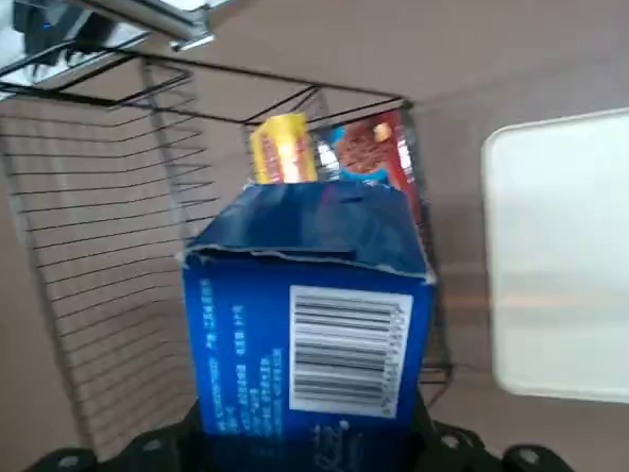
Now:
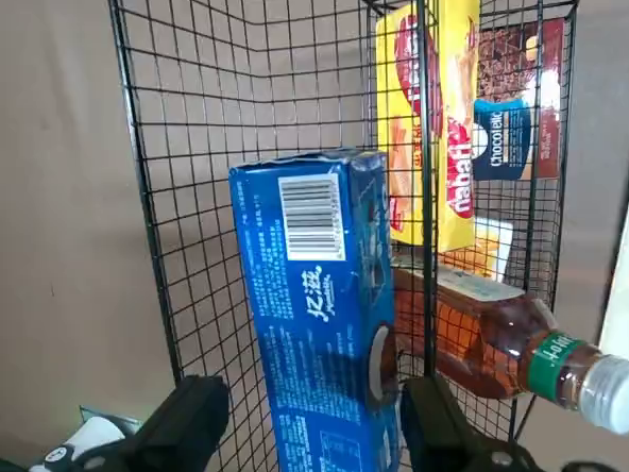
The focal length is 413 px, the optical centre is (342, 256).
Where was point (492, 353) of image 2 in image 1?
hidden
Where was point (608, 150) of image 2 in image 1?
[463, 198]
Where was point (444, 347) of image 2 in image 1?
hidden
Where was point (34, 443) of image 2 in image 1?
out of view
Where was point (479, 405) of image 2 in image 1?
hidden
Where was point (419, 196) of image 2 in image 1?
hidden
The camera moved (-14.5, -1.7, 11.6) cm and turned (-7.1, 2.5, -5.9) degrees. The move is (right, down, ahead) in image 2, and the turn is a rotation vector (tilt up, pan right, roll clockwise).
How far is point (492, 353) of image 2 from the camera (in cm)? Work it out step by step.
In image 1: hidden, so can't triangulate
Depth: about 27.3 cm
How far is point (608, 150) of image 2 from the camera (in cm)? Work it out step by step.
In image 1: (463, 198)
Lens distortion: small
Corrected for the turn = (463, 198) rotated by (7.1, -2.5, 5.9) degrees = (454, 158)
Parallax in x = 454 - 608 = -154 px
Pixels from centre = 454 - 342 = 112 px
Depth = (focal length * move right - pixels from centre * move ahead) / parallax = (413 * (-14.5) - 112 * 11.6) / (-154) = (-5988.5 - 1299.2) / (-154) = -7287.7 / (-154) = 47.3 cm
